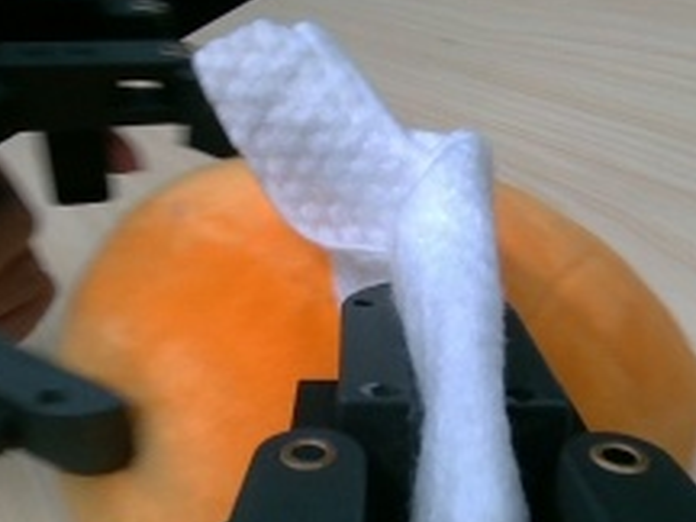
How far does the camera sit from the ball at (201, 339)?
10.4 centimetres

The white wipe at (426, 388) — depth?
7.9 centimetres

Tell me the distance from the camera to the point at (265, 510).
6.1 centimetres

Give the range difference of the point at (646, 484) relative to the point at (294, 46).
-5.7 centimetres

